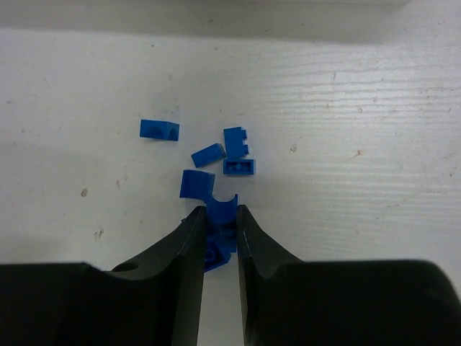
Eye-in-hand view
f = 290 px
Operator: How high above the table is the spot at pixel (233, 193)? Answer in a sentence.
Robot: It's 0.0 in up.
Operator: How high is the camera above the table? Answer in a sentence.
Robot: It's 6.1 in up.
